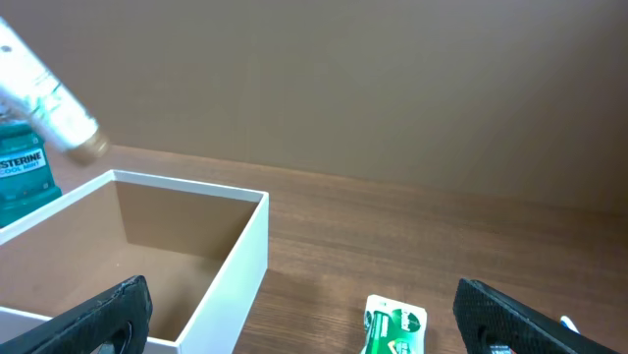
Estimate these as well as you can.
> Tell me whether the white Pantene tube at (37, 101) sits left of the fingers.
Yes
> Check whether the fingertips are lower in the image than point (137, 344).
No
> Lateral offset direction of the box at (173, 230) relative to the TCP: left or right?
Left
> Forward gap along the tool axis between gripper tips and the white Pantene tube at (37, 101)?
~23.9 cm
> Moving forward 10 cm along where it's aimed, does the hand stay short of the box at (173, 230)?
Yes
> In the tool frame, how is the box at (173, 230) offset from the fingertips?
Left 16.6 cm, down 14.5 cm, forward 24.4 cm
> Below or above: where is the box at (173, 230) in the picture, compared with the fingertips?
Above
